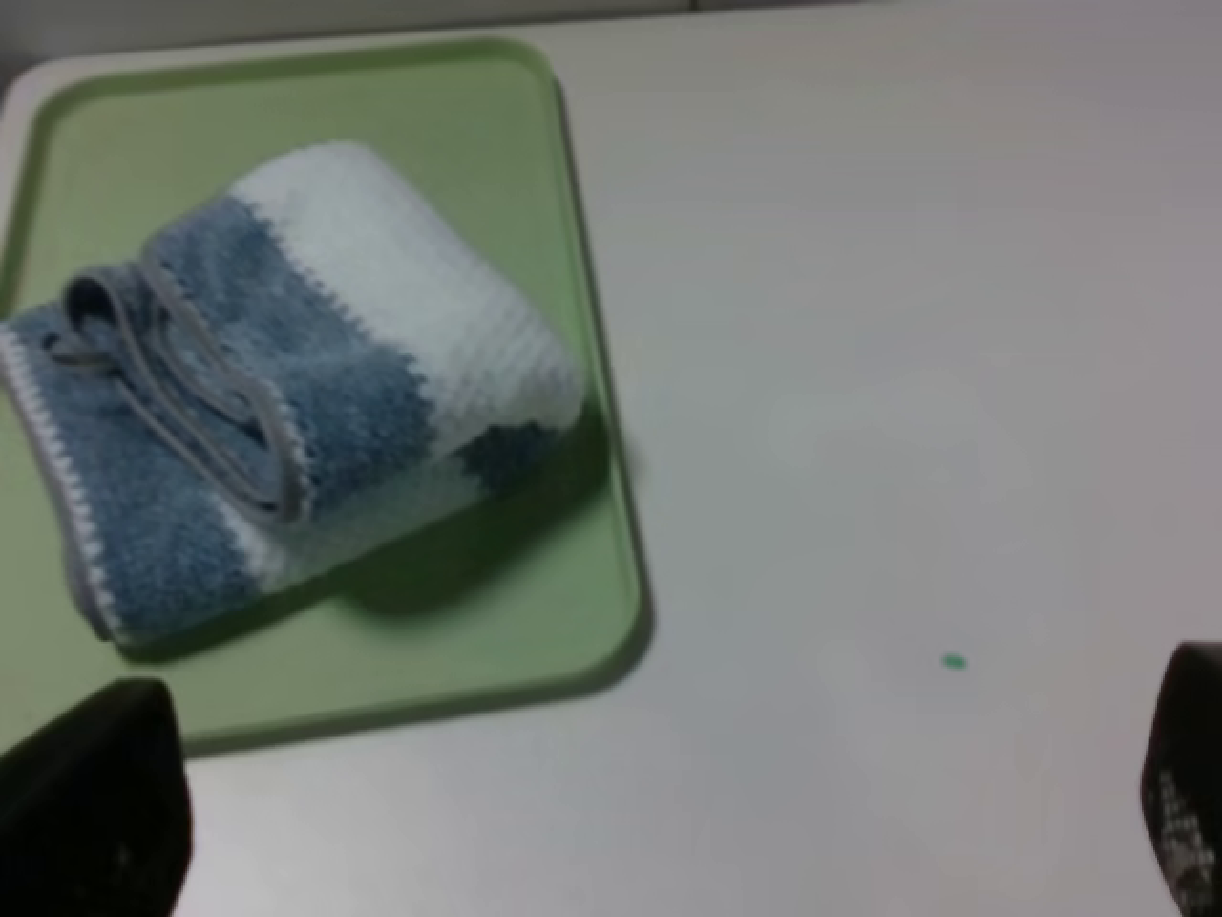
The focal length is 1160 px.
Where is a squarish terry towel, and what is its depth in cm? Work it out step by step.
Position in the image: (308, 377)
Edges: (49, 481), (498, 274)
Apparent size = √((498 − 49)² + (481 − 274)²) = 494 px
Actual size ≈ 17.8 cm
Distance from the camera = focal length × actual size ÷ apparent size = 1160 × 17.8 ÷ 494 = 41.8 cm
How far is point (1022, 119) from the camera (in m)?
0.590
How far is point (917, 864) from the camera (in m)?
0.376
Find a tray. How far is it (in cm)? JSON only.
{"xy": [506, 602], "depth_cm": 43.3}
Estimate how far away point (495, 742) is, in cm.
40.3
